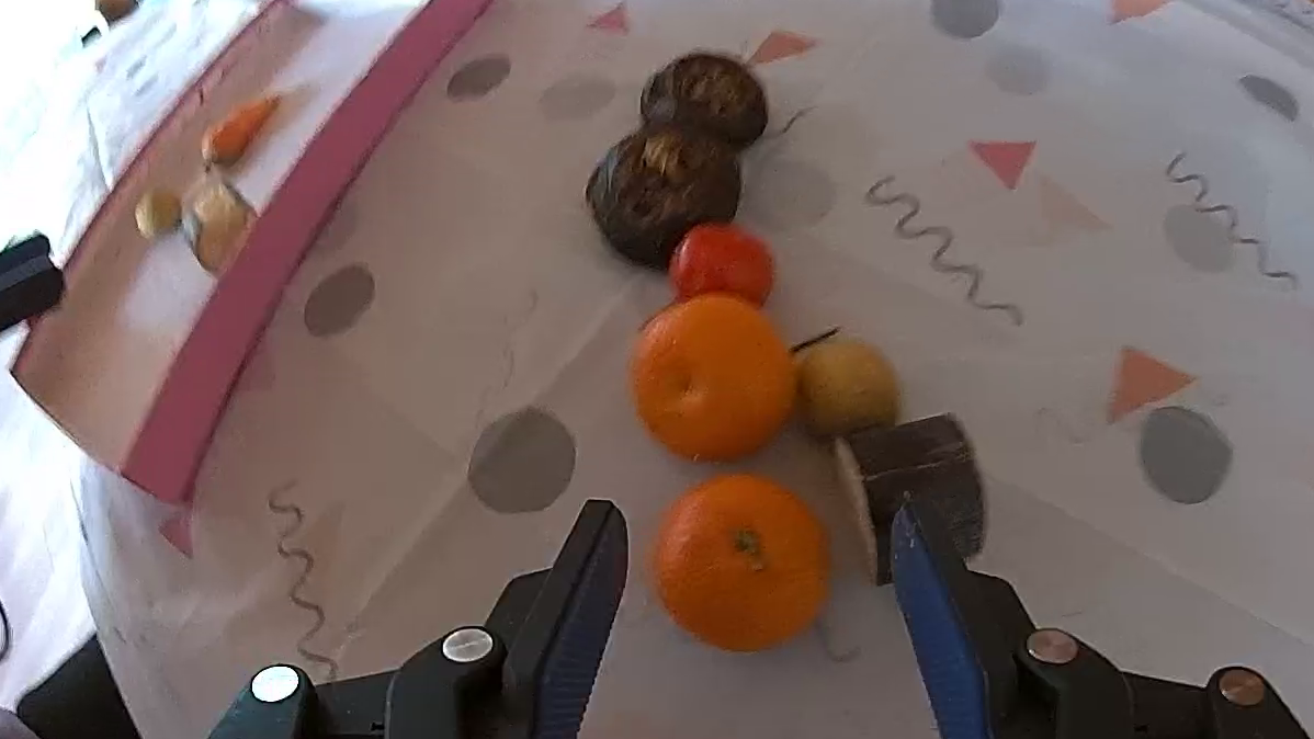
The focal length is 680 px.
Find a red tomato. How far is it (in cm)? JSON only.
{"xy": [720, 256], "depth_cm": 18.6}
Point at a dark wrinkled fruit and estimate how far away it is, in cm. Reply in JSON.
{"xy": [665, 181], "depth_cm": 19.9}
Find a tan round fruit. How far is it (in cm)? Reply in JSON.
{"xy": [848, 389], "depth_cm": 16.5}
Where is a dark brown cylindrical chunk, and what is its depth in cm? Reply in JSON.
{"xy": [921, 458], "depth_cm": 14.1}
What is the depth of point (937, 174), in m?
0.227
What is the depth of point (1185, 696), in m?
0.063
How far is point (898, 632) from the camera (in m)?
0.152
